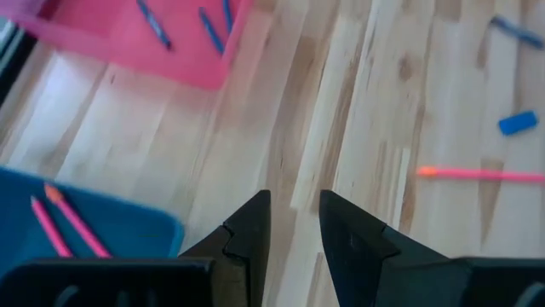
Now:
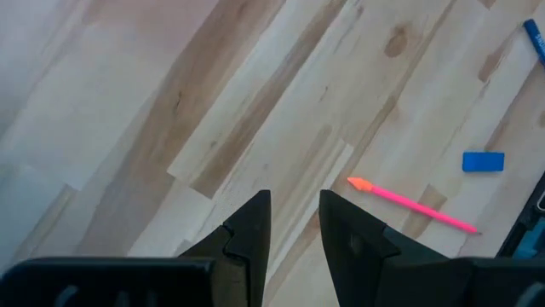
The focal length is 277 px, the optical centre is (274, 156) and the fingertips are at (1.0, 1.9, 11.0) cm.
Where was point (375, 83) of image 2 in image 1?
[403, 101]
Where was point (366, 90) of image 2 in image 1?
[399, 108]
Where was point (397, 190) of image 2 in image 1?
[459, 167]
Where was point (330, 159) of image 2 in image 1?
[396, 162]
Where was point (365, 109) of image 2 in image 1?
[405, 121]
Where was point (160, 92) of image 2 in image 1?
[269, 155]
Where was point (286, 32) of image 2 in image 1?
[331, 93]
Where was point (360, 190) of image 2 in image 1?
[429, 177]
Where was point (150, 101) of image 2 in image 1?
[265, 162]
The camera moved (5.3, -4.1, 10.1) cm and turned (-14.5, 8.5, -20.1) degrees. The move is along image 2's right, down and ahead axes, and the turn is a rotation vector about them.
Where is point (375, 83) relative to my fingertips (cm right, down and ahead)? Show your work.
Same point in image 1: (403, 101)
Lens distortion: small, but the shift is too small to rely on once the turn is undone
Depth ≈ 26.7 cm
Right of the camera = (x - centre x) · depth / focal length = (375 - 274) · 26.7 / 277 = 9.7 cm
Down from the camera = (y - centre y) · depth / focal length = (83 - 156) · 26.7 / 277 = -7.0 cm
From the fingertips = (right, down, depth) - fingertips = (9.7, -7.0, 26.7) - (1.0, 1.9, 11.0) = (8.7, -8.9, 15.7) cm
Between the fingers? no
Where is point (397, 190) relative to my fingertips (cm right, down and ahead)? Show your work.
Same point in image 1: (459, 167)
Lens distortion: small
With the camera's turn undone = (459, 167) rotated by (14.5, -8.5, 20.1) degrees = (403, 151)
Shift in y = 151 - 190 = -39 px
Pixels from centre = 151 - 156 = -5 px
Depth = (focal length · move down - pixels from centre · move ahead) / shift = (277 · (-4.1) - (-5) · 10.1) / (-39) = (-1135.7 - (-50.5)) / (-39) = -1085.2 / (-39) = 27.8 cm
Right of the camera = (x - centre x) · depth / focal length = (397 - 274) · 27.8 / 277 = 12.3 cm
Down from the camera = (y - centre y) · depth / focal length = (190 - 156) · 27.8 / 277 = 3.4 cm
From the fingertips = (right, down, depth) - fingertips = (12.3, 3.4, 27.8) - (1.0, 1.9, 11.0) = (11.3, 1.5, 16.8) cm
Between the fingers? no
